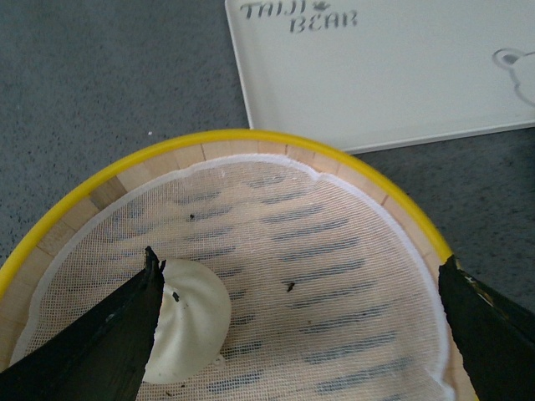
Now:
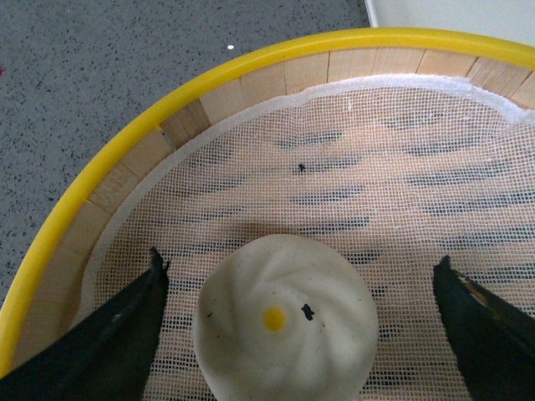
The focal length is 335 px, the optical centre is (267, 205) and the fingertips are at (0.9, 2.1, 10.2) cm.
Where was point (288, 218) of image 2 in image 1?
[182, 251]
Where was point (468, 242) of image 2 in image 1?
[296, 256]
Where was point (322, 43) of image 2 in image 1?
[194, 139]
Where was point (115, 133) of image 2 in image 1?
[57, 200]
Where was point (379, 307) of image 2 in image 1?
[240, 302]
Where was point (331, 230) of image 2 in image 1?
[210, 256]
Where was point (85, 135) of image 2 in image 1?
[31, 204]
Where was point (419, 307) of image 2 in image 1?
[265, 299]
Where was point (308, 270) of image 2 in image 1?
[183, 275]
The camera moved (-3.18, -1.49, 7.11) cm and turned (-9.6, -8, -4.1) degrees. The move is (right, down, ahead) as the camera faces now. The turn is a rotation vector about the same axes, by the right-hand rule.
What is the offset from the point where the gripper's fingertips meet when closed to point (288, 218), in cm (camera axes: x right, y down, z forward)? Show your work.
In image 1: (182, 251)
Lens distortion: small
Corrected for the turn = (182, 251) rotated by (9.6, 8, 4.1) degrees = (230, 190)
Parallax in x = 230 - 288 = -58 px
Pixels from centre = 230 - 267 = -37 px
Depth = (focal length * move right - pixels from centre * move ahead) / parallax = (335 * (-3.18) - (-37) * 7.11) / (-58) = (-1065.3 - (-263.07)) / (-58) = -802.23 / (-58) = 13.8 cm
Right of the camera = (x - centre x) * depth / focal length = (288 - 267) * 13.8 / 335 = 0.9 cm
Down from the camera = (y - centre y) * depth / focal length = (218 - 205) * 13.8 / 335 = 0.5 cm
Offset = (right, down, depth) - fingertips = (0.9, 0.5, 13.8) - (0.9, 2.1, 10.2) = (0.0, -1.6, 3.6) cm
Would the fingertips close on that exact spot? no
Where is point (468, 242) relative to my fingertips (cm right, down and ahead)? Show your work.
In image 1: (296, 256)
Lens distortion: small
Corrected for the turn = (296, 256) rotated by (9.6, 8, 4.1) degrees = (342, 204)
Parallax in x = 342 - 468 = -126 px
Pixels from centre = 342 - 267 = 75 px
Depth = (focal length * move right - pixels from centre * move ahead) / parallax = (335 * (-3.18) - 75 * 7.11) / (-126) = (-1065.3 - 533.25) / (-126) = -1598.55 / (-126) = 12.7 cm
Right of the camera = (x - centre x) * depth / focal length = (468 - 267) * 12.7 / 335 = 7.6 cm
Down from the camera = (y - centre y) * depth / focal length = (242 - 205) * 12.7 / 335 = 1.4 cm
Offset = (right, down, depth) - fingertips = (7.6, 1.4, 12.7) - (0.9, 2.1, 10.2) = (6.7, -0.7, 2.5) cm
Would the fingertips close on that exact spot? no
